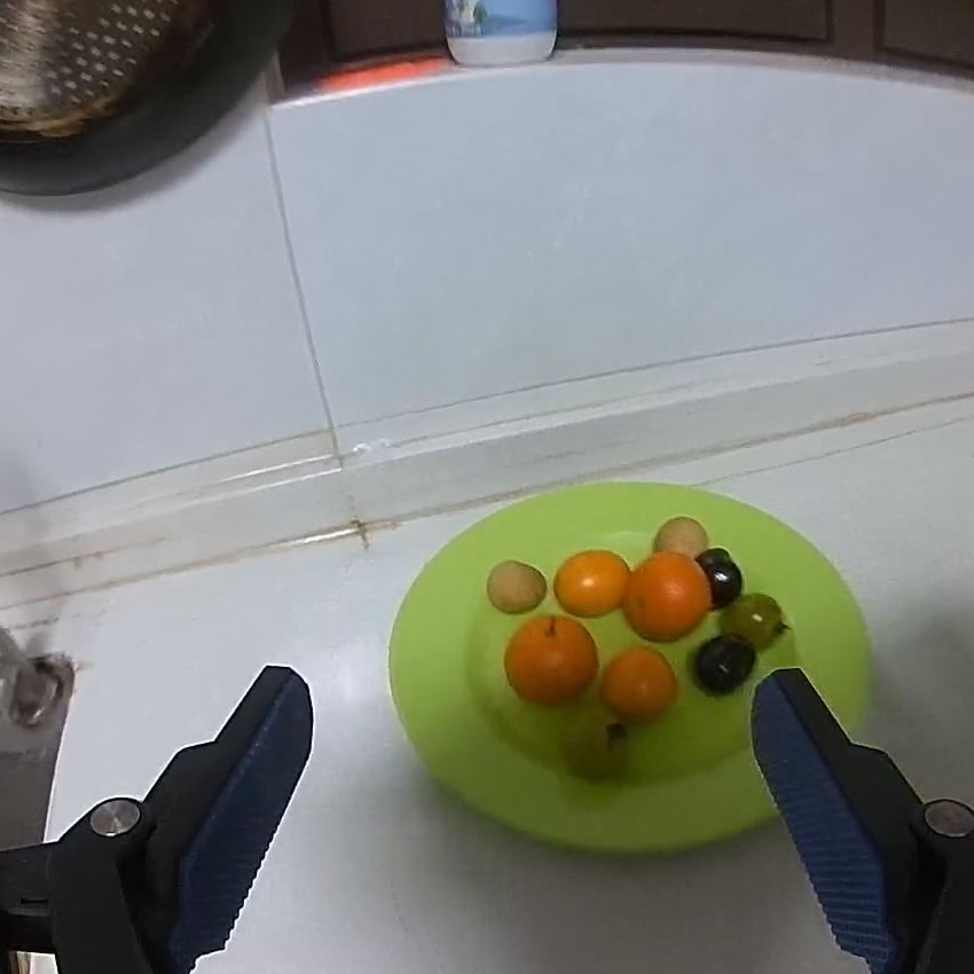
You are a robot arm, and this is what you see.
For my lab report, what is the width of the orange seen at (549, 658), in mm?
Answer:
approximately 39 millimeters
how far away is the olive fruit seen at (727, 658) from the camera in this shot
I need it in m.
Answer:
approximately 0.28 meters
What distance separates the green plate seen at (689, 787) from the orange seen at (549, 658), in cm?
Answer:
approximately 8 centimeters
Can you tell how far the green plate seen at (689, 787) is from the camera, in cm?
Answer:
approximately 25 centimeters
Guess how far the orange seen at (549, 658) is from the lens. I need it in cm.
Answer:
approximately 28 centimeters
